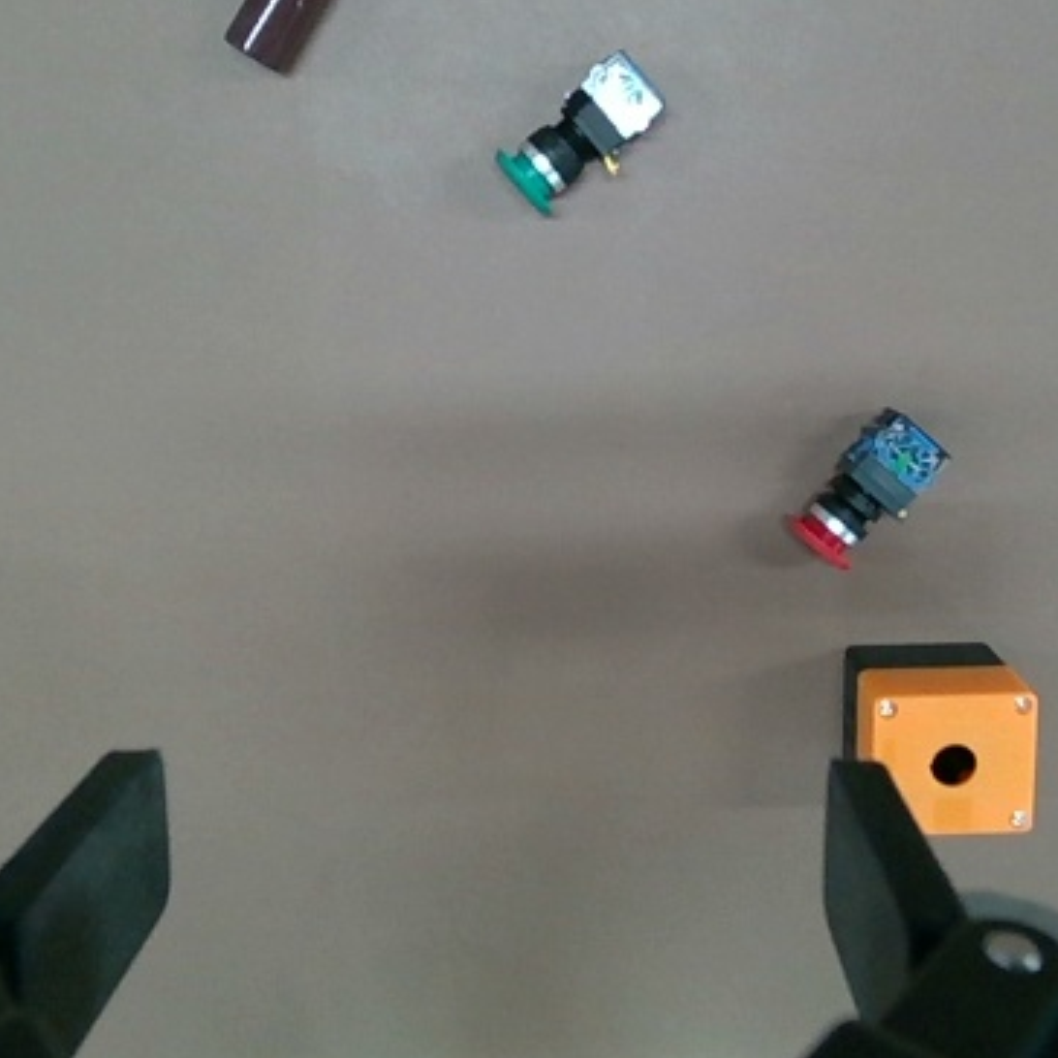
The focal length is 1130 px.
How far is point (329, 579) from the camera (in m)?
0.582
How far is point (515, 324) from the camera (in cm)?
56.0
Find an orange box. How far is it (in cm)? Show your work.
Pixel: (943, 716)
Edges: (943, 646), (943, 832)
Size in the image = 832 - 646 = 186 px
Actual size: about 9.0 cm
Depth = focal length * actual size / size in the image = 1130 * 9.0 / 186 = 54.7 cm
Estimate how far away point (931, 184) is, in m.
0.547
